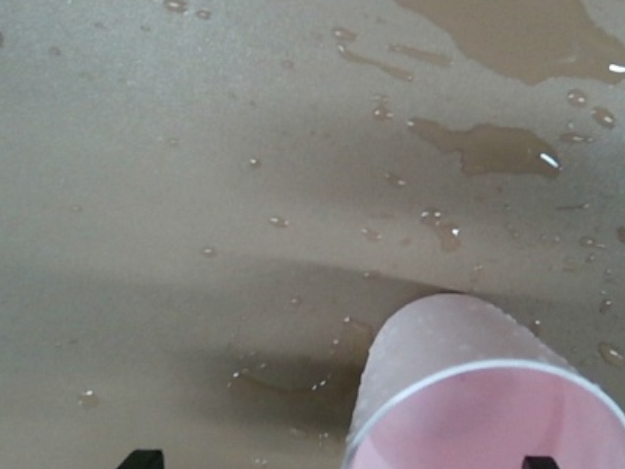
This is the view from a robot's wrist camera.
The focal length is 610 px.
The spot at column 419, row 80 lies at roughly 202 millimetres from the camera.
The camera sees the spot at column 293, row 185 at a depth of 212 millimetres.
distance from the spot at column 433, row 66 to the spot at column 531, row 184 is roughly 53 millimetres
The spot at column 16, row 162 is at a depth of 216 millimetres.
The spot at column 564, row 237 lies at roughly 210 millimetres from the camera.
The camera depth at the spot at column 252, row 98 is 206 millimetres.
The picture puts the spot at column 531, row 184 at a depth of 206 millimetres.
